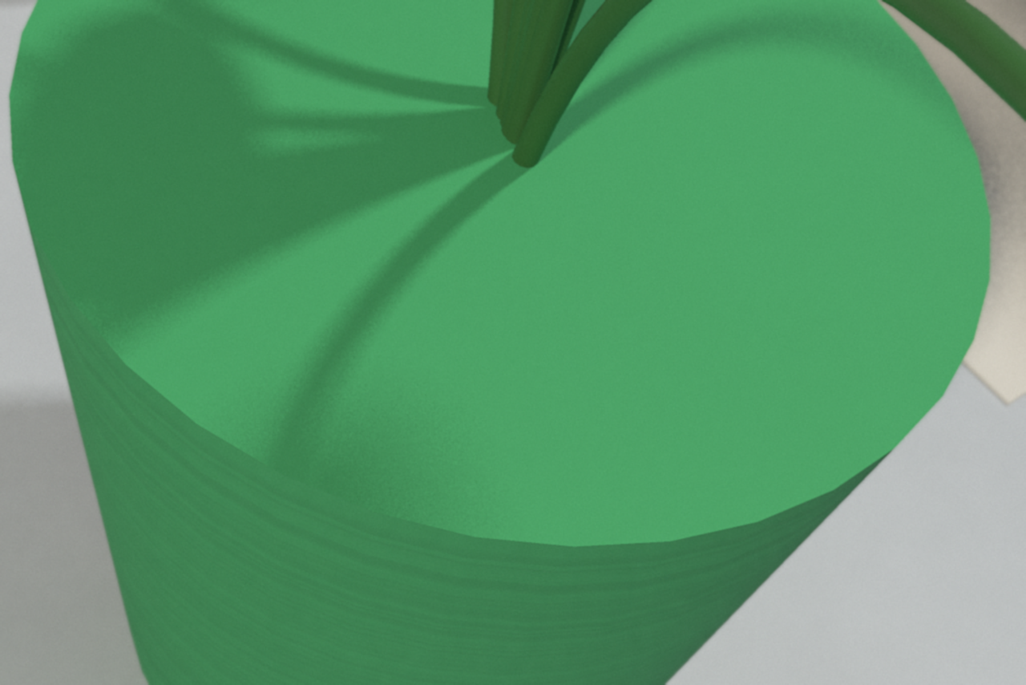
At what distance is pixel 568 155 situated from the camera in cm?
29.4

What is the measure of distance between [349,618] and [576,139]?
0.08 metres

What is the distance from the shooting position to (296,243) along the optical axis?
274mm

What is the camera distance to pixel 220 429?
0.25m

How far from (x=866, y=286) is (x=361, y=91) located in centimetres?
7.7

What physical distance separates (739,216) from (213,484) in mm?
85

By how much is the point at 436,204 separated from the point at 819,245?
0.182ft

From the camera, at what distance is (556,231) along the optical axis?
28.5cm

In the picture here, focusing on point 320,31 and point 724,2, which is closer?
point 320,31

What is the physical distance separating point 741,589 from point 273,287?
0.266 ft

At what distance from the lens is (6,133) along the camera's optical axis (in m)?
0.45

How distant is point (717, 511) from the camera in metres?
0.26

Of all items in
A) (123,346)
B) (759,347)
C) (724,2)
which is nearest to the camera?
(123,346)

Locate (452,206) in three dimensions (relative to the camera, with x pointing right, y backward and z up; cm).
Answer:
(-0.8, -28.4, 1.9)

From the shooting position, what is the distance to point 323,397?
0.26m

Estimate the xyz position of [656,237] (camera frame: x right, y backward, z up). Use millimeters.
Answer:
(20, -287, 15)

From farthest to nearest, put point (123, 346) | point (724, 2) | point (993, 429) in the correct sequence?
point (993, 429), point (724, 2), point (123, 346)

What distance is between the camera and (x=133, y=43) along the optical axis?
11.49 inches

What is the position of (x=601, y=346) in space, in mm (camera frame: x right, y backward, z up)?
(12, -273, -1)

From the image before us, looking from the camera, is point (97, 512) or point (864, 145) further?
point (97, 512)

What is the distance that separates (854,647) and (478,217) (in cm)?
16.3

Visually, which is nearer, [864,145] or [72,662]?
[864,145]

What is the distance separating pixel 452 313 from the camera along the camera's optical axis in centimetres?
27.2
